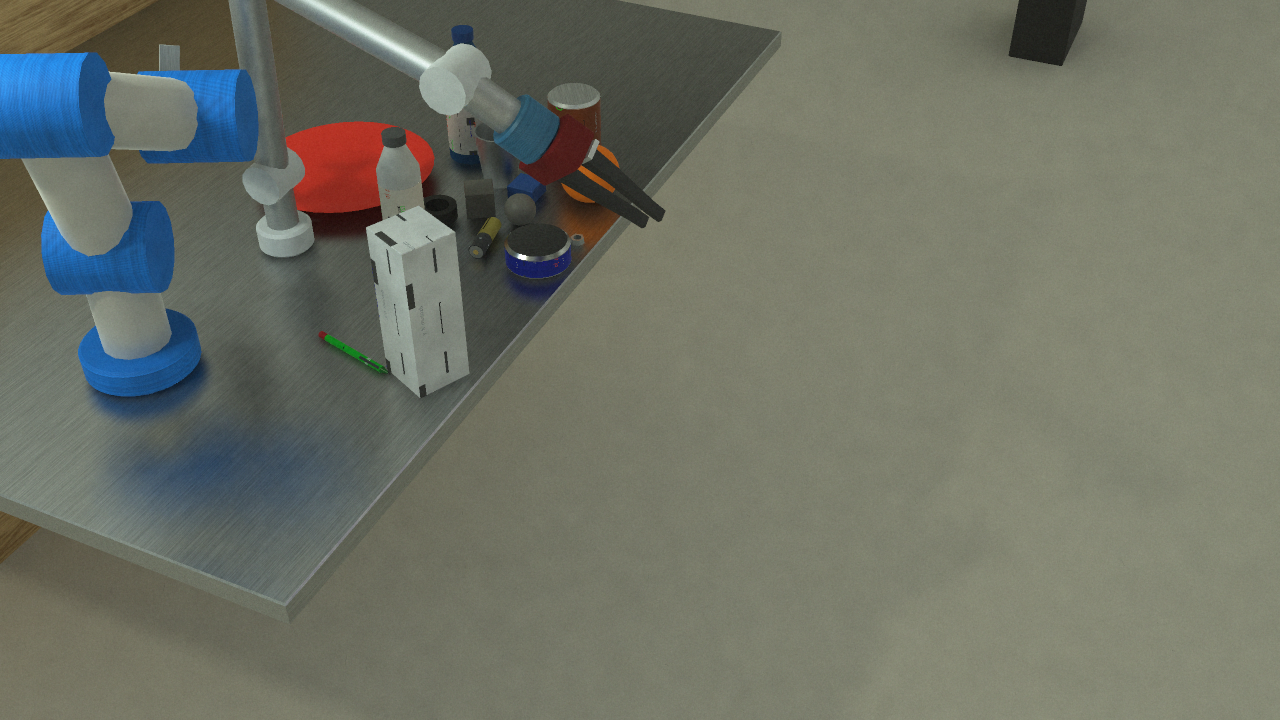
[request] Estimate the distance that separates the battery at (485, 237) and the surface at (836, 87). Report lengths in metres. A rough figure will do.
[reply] 2.3m
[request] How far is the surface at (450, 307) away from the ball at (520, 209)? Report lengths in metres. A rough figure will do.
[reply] 0.3m
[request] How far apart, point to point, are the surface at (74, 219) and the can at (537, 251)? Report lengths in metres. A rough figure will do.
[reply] 0.6m
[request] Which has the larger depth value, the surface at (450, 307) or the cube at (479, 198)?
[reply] the cube at (479, 198)
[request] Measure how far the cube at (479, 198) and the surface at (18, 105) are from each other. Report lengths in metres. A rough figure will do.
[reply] 0.7m
